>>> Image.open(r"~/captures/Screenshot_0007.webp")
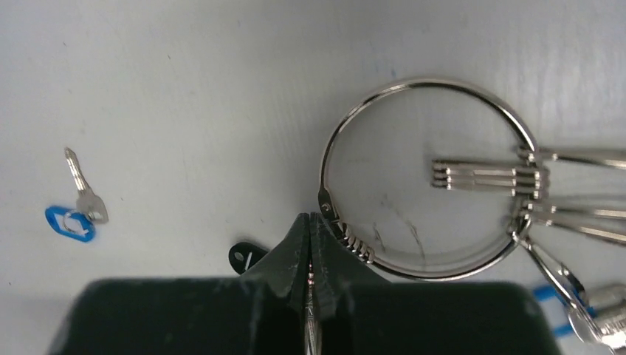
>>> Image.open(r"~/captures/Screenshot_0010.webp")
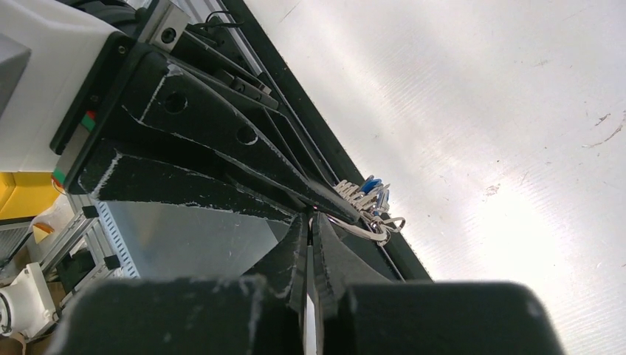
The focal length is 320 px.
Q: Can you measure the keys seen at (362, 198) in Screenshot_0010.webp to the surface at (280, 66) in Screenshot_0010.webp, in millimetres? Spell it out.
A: Three hundred millimetres
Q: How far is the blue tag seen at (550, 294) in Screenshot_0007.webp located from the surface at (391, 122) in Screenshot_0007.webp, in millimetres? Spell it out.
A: Ninety-two millimetres
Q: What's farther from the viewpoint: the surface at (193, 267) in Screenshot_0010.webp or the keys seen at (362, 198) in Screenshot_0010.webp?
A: The surface at (193, 267) in Screenshot_0010.webp
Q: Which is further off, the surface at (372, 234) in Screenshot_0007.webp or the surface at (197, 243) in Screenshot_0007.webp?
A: The surface at (197, 243) in Screenshot_0007.webp
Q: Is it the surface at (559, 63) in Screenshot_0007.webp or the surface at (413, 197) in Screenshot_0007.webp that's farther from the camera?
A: The surface at (413, 197) in Screenshot_0007.webp
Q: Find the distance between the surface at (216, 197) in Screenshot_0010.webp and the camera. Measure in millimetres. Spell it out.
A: One hundred forty-five millimetres
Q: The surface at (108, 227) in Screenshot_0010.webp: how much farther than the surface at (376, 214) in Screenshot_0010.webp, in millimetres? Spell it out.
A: Four hundred thirty-eight millimetres
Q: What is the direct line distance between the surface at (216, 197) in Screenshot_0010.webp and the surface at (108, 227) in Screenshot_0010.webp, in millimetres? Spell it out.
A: Six hundred sixty-eight millimetres
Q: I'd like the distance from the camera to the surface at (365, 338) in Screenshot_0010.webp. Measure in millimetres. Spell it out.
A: Thirty millimetres
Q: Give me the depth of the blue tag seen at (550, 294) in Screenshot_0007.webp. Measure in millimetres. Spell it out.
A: One hundred twenty-four millimetres
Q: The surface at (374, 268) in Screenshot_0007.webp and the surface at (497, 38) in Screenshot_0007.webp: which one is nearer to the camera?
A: The surface at (497, 38) in Screenshot_0007.webp
